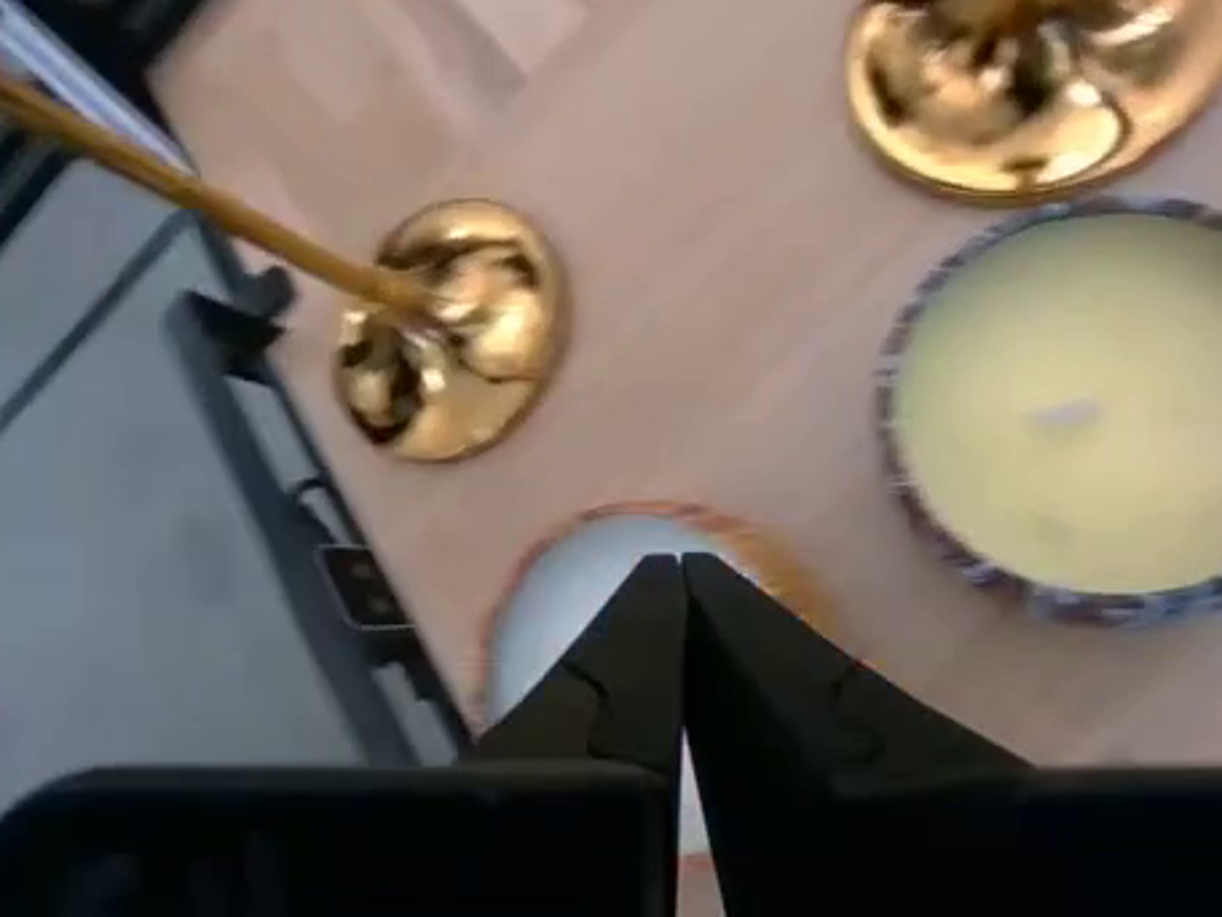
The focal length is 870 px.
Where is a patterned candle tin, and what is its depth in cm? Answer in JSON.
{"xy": [1126, 609], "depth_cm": 11.4}
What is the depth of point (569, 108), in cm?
21.6
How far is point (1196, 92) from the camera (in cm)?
15.1
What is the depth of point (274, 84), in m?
0.512
